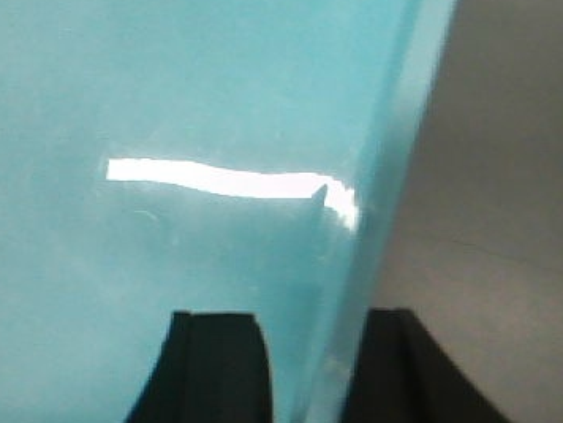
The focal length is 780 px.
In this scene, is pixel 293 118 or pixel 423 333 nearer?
pixel 423 333

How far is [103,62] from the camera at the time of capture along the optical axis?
179mm

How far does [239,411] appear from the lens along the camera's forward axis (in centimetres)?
8.9

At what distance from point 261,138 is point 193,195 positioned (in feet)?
0.07

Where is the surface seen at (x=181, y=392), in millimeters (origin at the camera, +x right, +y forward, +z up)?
(-12, 92, -21)

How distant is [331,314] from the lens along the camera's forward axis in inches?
4.03

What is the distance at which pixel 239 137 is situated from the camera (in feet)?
0.57

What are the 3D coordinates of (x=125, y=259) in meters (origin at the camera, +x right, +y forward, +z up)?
(-0.034, 0.173, -0.010)

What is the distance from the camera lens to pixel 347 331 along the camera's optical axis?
9.7 centimetres

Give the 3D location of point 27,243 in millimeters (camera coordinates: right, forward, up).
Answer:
(-56, 174, -7)

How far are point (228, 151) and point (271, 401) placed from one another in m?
0.09

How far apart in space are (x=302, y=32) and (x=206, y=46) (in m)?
0.02

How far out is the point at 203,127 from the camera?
17.5 cm

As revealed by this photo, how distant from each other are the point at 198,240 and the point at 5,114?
53 mm

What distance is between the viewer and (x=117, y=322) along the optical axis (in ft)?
0.57

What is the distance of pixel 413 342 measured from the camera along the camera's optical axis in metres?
0.10

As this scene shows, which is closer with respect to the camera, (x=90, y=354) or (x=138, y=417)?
(x=138, y=417)

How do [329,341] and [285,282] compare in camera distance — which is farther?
[285,282]

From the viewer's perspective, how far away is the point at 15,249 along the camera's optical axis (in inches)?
6.83

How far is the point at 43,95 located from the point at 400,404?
0.12 m

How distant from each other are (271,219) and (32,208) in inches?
2.10
